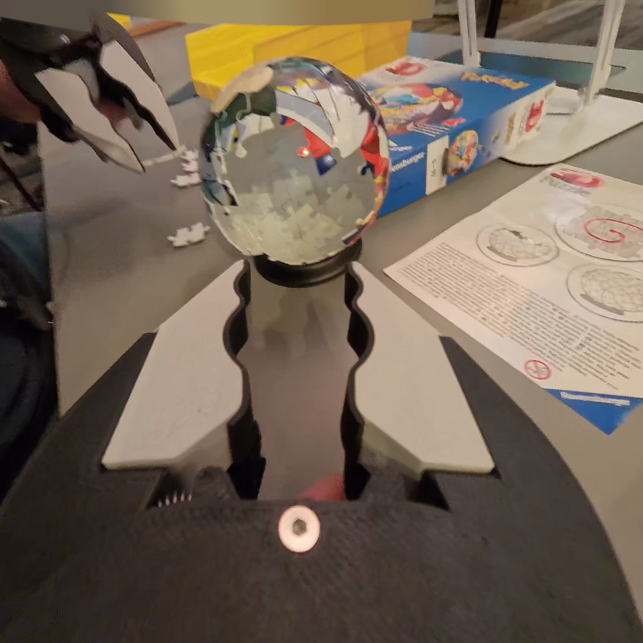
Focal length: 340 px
farther from viewpoint the spot at pixel x=615, y=52 vs the spot at pixel x=635, y=369: The spot at pixel x=615, y=52
farther one between the spot at pixel x=555, y=396 and the spot at pixel x=245, y=293: The spot at pixel x=555, y=396
front-most of the spot at pixel x=243, y=490, the spot at pixel x=337, y=58: The spot at pixel x=243, y=490
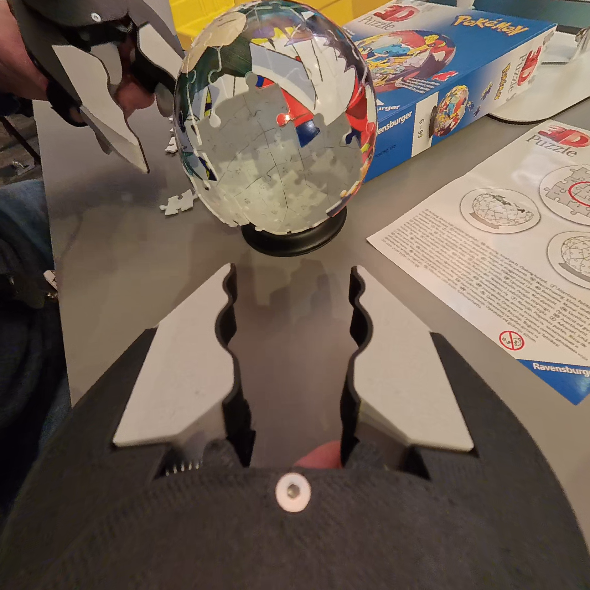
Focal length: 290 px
farther from viewpoint the spot at pixel x=82, y=300 vs the spot at pixel x=99, y=536: The spot at pixel x=82, y=300
farther one between the spot at pixel x=497, y=75 and the spot at pixel x=444, y=270: The spot at pixel x=497, y=75
front-most of the spot at pixel x=499, y=339, the spot at pixel x=79, y=85: The spot at pixel x=499, y=339
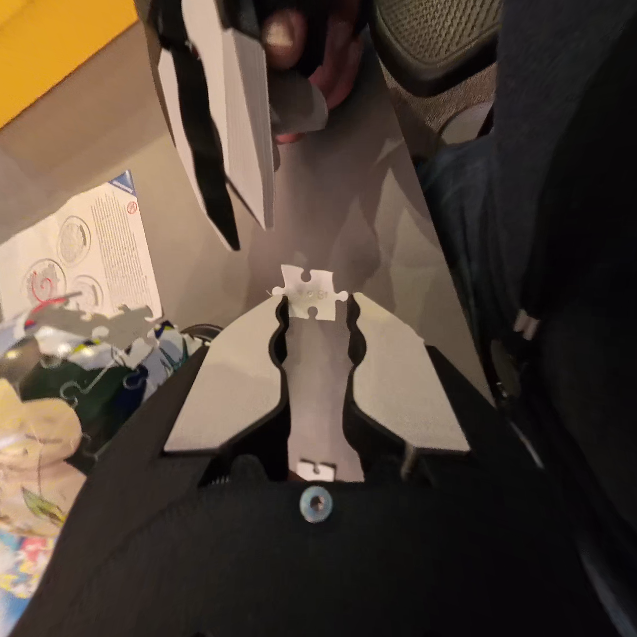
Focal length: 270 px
farther from viewpoint the spot at pixel x=99, y=184 vs the spot at pixel x=290, y=323: The spot at pixel x=99, y=184
farther one between the spot at pixel x=212, y=87 and the spot at pixel x=361, y=4: The spot at pixel x=361, y=4
front-most of the spot at pixel x=95, y=197, the spot at pixel x=636, y=611: The spot at pixel x=636, y=611
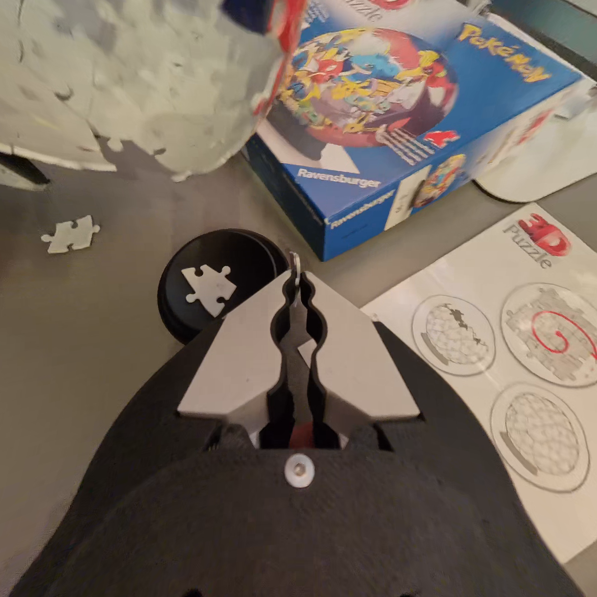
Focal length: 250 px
farther from viewpoint the spot at pixel x=75, y=161 vs the spot at pixel x=8, y=209: The spot at pixel x=8, y=209
farther one between the spot at pixel x=41, y=409 and the spot at pixel x=516, y=167: The spot at pixel x=516, y=167
front-most of the spot at pixel x=262, y=96, the spot at pixel x=14, y=441: The spot at pixel x=262, y=96
